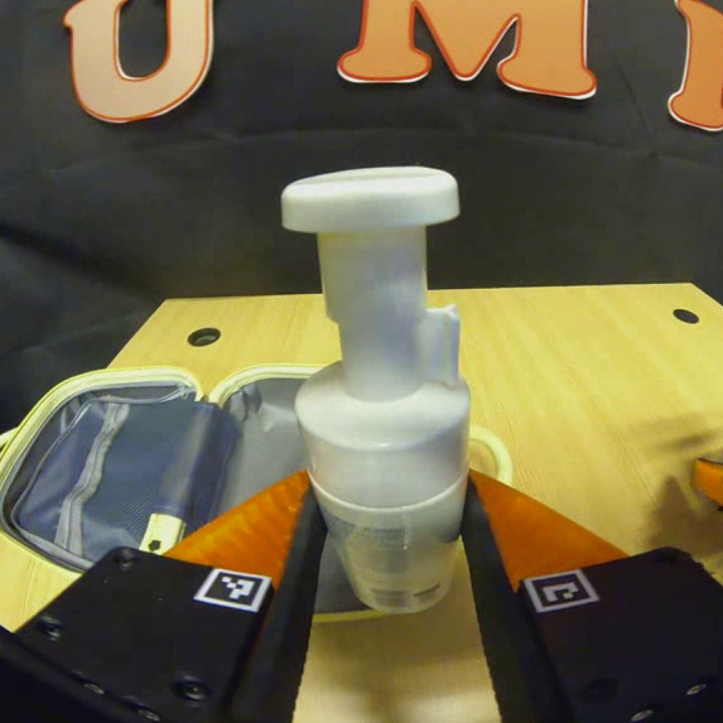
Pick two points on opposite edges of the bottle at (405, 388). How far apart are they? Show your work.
True size ~ 4.5 cm
Edge pixels: (297, 396), (466, 385)
Size in the image = sqrt((466 - 297)**2 + (396 - 385)**2) = 169 px
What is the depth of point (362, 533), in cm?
10.3
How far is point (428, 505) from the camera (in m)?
0.10
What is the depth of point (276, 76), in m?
0.43
